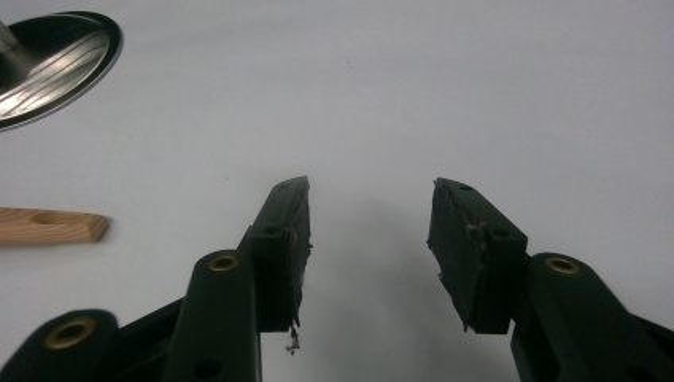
Find the distance between pixel (19, 78) and the camera. Reply in plain English.
Answer:
About 25.6 cm.
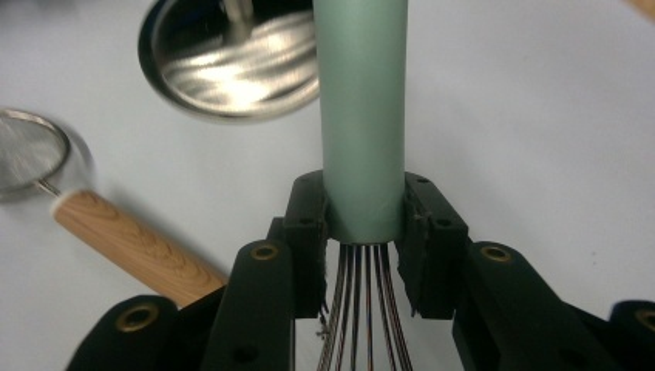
Find the distance between pixel (61, 115) and the camera. Reply in plain English.
Answer:
About 21.2 cm.
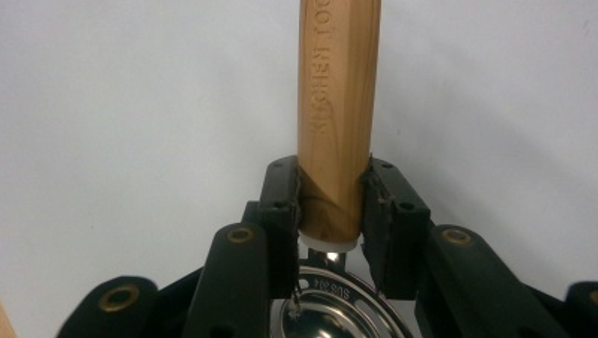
Find the distance between pixel (241, 14) and the camera. Reply in plain English.
Answer:
About 20.4 cm.
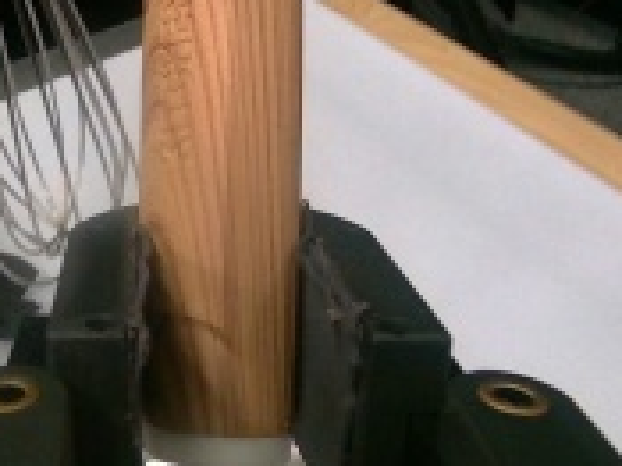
Find the distance between pixel (353, 115) and the camera. Reply in plain English.
Answer:
About 50.3 cm.
